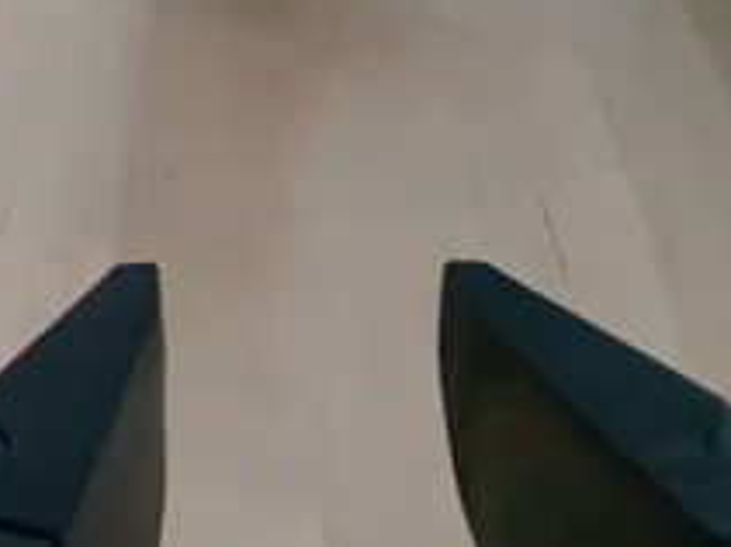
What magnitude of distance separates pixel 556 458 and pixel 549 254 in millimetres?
224

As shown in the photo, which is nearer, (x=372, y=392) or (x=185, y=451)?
(x=185, y=451)

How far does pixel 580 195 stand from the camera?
1.063ft

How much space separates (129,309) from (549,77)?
28.3 centimetres

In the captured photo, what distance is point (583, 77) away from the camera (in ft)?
1.19

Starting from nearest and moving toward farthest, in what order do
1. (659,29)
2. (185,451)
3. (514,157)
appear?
(185,451) < (514,157) < (659,29)

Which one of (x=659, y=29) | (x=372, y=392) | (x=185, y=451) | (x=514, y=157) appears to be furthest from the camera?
(x=659, y=29)

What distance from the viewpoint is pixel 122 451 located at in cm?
8.1

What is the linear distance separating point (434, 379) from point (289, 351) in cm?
3.3

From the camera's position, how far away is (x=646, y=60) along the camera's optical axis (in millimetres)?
379

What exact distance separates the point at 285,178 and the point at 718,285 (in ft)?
0.38

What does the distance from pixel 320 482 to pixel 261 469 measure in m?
0.01

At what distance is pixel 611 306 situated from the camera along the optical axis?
0.974 ft

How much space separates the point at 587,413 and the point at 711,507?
0.01m

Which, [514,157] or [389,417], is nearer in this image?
[389,417]

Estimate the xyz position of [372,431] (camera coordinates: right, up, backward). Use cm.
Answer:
(0.0, -3.3, -25.1)

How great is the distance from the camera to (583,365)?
0.09m

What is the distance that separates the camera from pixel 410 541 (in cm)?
23.6

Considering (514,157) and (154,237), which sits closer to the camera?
(154,237)

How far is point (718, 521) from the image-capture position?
0.07 meters

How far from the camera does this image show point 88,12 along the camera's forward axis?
0.32 m

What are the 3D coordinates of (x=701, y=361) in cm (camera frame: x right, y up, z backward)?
(7.9, -2.0, -29.2)

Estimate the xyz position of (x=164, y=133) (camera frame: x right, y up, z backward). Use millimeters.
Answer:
(-53, 37, -296)
